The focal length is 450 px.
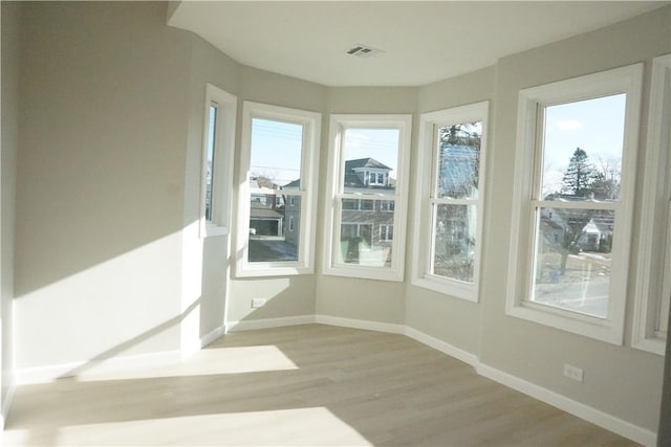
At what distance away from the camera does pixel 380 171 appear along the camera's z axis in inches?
197

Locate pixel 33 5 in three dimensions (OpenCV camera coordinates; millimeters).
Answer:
(-2067, -1490, 3070)

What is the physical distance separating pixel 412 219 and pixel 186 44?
108 inches

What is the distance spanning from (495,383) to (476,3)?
2810 mm

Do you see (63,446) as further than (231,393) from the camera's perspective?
No

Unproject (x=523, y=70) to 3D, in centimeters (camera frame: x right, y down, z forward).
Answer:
(150, -122, 357)

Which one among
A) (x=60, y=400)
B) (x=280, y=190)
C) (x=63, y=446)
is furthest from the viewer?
(x=280, y=190)

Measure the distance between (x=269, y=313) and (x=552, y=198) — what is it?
2.97m

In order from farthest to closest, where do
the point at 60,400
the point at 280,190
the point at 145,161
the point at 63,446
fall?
the point at 280,190
the point at 145,161
the point at 60,400
the point at 63,446

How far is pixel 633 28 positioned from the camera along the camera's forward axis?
287 cm

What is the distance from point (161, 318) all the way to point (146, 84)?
1.83 metres

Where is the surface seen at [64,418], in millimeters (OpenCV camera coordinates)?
(-1619, 1165, 2684)

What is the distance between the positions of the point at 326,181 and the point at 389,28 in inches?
80.8

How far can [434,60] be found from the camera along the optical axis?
3.91m

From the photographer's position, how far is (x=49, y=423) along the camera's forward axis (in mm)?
2613

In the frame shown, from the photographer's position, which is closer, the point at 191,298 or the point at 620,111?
the point at 620,111

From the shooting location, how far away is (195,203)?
3.77 meters

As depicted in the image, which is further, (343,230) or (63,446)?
(343,230)

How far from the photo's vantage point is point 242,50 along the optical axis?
4016 millimetres

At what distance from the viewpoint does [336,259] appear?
16.8 ft

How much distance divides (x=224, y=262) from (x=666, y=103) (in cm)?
372

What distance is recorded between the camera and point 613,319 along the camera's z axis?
9.59ft

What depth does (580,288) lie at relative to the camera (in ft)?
10.7
